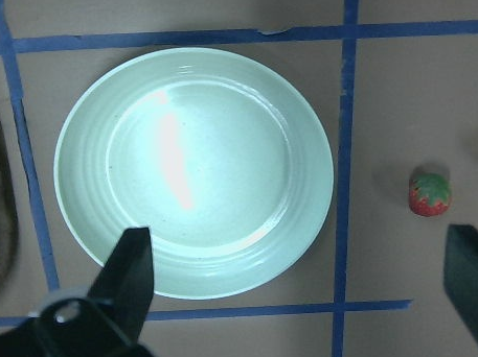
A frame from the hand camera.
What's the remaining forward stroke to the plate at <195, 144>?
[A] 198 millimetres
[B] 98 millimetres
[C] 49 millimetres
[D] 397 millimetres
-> [A]
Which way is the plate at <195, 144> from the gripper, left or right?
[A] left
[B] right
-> [A]
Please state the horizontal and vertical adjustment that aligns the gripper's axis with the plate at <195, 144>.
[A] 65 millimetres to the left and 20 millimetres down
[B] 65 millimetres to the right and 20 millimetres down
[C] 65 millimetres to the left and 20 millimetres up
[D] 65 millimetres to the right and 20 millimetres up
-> [A]
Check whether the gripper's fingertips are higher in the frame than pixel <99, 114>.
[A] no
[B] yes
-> [A]
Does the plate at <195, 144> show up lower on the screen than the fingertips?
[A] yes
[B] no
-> [B]
